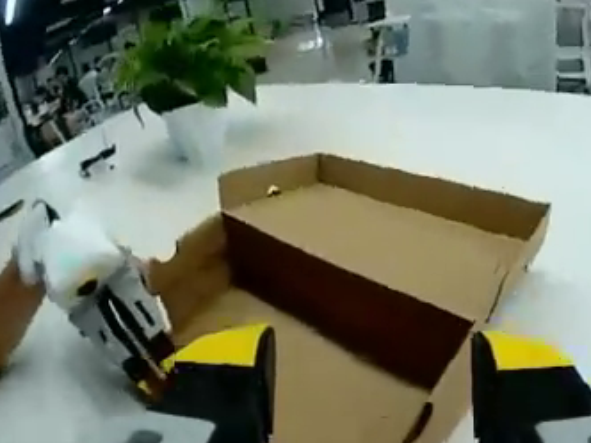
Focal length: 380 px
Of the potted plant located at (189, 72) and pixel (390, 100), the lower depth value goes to the potted plant located at (189, 72).
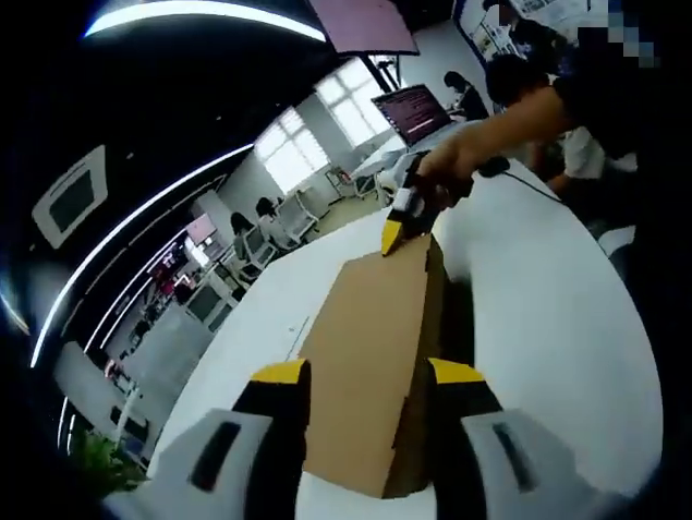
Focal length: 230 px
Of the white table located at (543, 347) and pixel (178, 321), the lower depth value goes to the white table located at (543, 347).
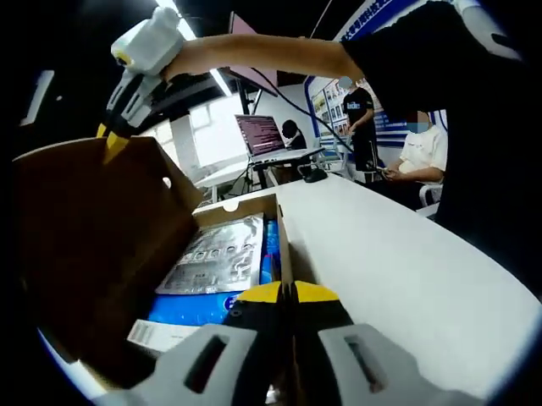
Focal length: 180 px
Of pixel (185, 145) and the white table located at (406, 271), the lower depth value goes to the white table located at (406, 271).
